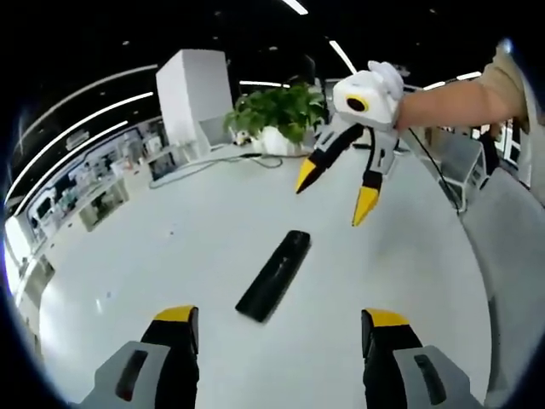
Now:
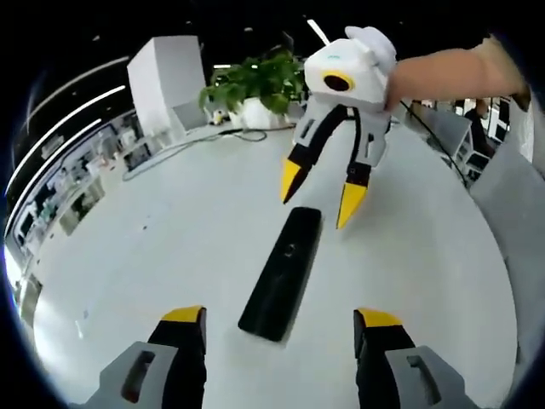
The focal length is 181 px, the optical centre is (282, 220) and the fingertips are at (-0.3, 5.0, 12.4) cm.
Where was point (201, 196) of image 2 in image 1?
[220, 213]
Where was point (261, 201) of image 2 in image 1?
[272, 220]
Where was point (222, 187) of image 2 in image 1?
[238, 207]
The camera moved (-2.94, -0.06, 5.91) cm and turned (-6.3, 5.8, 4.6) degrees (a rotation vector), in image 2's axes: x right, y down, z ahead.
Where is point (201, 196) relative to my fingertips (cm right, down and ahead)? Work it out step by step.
Match in image 1: (220, 213)
Lens distortion: small
With the camera's turn undone = (220, 213) rotated by (6.3, -5.8, -4.6) degrees = (197, 198)
Disparity in x = 197 - 201 = -4 px, too small to triangulate
Estimated depth: about 29.3 cm
Right of the camera: about -14.3 cm
Down from the camera: about -4.3 cm
Offset = (right, down, depth) - fingertips = (-14.3, -4.3, 29.3) - (-0.3, 5.0, 12.4) = (-14.0, -9.3, 16.9) cm
Between the fingers? no
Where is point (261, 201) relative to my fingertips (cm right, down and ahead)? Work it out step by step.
Match in image 1: (272, 220)
Lens distortion: small
With the camera's turn undone = (272, 220) rotated by (6.3, -5.8, -4.6) degrees = (253, 201)
Disparity in x = 253 - 261 = -8 px, too small to triangulate
Estimated depth: about 25.5 cm
Right of the camera = (x - centre x) * depth / focal length = (261 - 282) * 25.5 / 181 = -3.0 cm
Down from the camera = (y - centre y) * depth / focal length = (201 - 220) * 25.5 / 181 = -2.7 cm
Offset = (right, down, depth) - fingertips = (-3.0, -2.7, 25.5) - (-0.3, 5.0, 12.4) = (-2.7, -7.7, 13.1) cm
Between the fingers? no
